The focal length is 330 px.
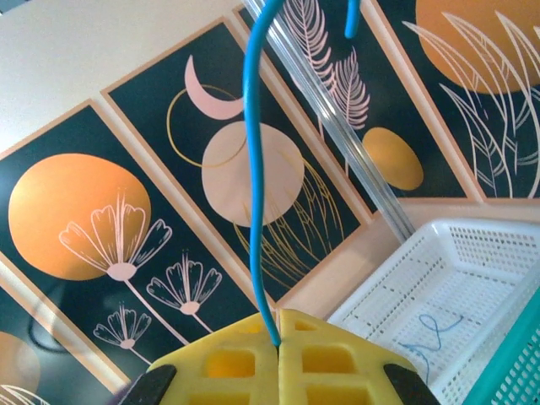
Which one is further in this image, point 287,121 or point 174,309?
point 287,121

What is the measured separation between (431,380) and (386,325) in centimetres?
15.3

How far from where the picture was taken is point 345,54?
0.685m

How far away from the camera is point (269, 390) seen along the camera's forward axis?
5.7 centimetres

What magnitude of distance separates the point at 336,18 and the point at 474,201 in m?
0.456

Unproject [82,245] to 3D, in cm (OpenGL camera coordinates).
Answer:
(-38.8, -8.1, -68.5)

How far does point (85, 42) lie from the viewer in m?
0.668

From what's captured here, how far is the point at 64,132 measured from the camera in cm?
66.4

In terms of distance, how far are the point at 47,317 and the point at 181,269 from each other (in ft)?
0.912

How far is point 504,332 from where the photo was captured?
0.427 metres

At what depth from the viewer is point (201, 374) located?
6.3 cm

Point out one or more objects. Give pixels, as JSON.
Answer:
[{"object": "wire", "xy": [253, 169]}]

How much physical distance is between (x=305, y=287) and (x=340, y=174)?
0.306 m

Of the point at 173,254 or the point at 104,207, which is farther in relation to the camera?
the point at 173,254

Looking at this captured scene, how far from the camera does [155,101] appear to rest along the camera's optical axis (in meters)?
0.721

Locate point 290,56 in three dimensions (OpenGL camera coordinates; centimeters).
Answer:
(5.0, 35.7, -79.1)

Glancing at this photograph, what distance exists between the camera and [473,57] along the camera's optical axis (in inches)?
19.11

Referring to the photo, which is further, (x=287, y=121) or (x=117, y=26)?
(x=287, y=121)
